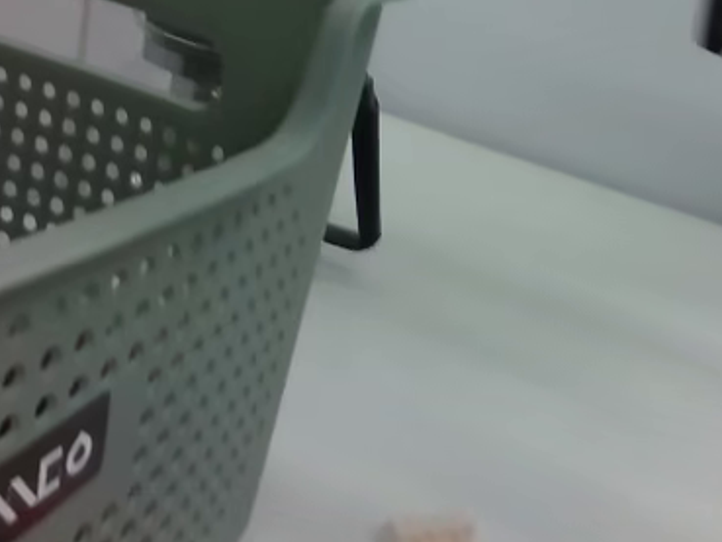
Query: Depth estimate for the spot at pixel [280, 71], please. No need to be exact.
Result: 0.38 m
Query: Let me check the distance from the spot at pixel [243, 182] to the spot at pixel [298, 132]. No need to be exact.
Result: 0.04 m
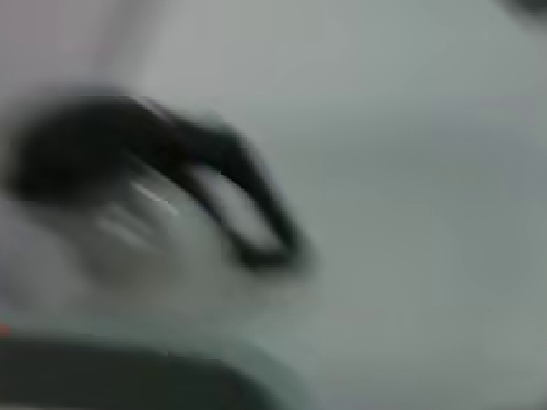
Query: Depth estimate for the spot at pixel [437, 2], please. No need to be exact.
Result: 0.70 m
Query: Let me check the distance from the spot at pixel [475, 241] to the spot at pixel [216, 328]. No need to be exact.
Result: 0.15 m
